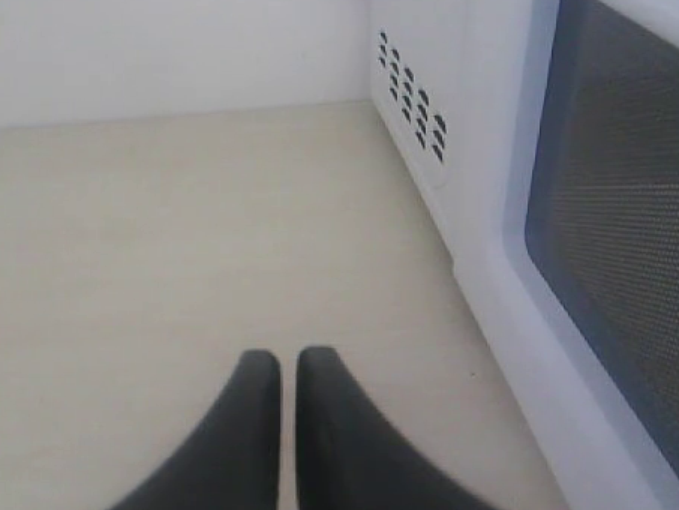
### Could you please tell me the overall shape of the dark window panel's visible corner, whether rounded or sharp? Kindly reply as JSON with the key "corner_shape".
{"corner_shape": "rounded"}

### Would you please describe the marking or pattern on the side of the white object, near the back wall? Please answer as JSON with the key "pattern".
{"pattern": "rows of small dark vent holes"}

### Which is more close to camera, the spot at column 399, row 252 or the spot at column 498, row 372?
the spot at column 498, row 372

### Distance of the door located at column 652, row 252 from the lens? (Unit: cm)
about 24.6cm

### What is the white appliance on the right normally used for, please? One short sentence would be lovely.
It is normally used for heating food.

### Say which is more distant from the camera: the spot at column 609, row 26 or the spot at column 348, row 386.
the spot at column 609, row 26

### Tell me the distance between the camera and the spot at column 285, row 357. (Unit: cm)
about 11.1cm

